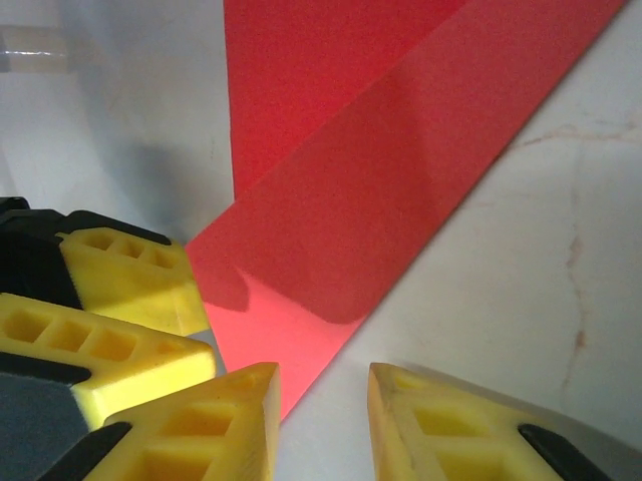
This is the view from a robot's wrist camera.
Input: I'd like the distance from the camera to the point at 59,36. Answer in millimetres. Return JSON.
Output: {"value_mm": 218}
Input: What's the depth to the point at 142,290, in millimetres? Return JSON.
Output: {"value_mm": 146}
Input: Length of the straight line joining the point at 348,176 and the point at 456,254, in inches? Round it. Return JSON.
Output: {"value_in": 1}
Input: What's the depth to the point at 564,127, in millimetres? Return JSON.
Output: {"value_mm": 60}
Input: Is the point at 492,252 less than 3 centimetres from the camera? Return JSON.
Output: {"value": false}
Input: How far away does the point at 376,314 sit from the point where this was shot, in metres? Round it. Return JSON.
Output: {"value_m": 0.10}
